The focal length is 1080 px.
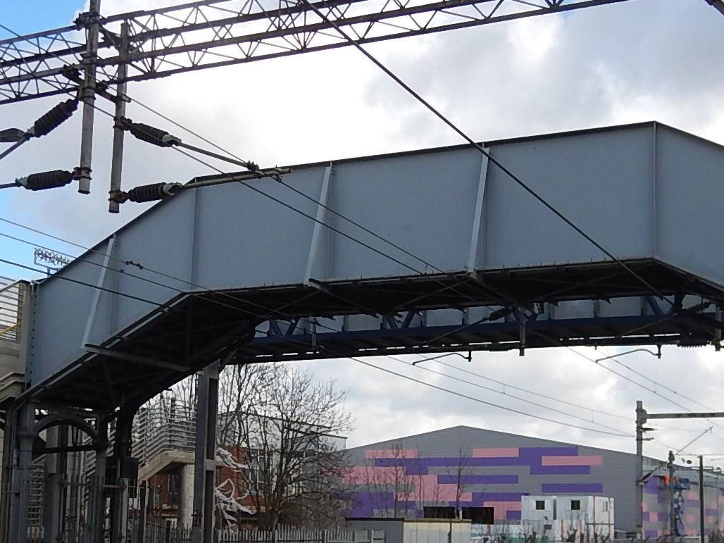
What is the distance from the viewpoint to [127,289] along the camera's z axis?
68.0ft

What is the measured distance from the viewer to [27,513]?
21032mm

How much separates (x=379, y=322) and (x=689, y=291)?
6992 millimetres

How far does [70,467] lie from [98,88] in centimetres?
1780

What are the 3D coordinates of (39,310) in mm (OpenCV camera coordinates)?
(-6407, 820, 22045)

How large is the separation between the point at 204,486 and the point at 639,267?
1020cm

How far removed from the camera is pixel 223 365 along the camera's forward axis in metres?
23.1

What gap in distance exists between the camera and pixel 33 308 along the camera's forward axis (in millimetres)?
22072

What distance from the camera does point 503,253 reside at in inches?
681

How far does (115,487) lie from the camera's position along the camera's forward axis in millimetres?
23188

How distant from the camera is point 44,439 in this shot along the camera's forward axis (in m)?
24.0

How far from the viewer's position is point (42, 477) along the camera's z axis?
904 inches

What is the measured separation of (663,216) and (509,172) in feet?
7.91

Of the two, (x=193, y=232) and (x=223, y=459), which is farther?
(x=223, y=459)

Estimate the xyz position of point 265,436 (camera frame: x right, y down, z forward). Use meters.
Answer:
(-4.13, 7.15, 46.43)

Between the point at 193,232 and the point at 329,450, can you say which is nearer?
the point at 193,232

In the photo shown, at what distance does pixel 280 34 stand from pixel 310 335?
9842 millimetres

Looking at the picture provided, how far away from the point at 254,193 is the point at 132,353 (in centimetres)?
475

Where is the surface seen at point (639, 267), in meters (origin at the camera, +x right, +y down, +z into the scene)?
(4.26, -0.05, 16.39)

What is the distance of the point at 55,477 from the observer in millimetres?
22317
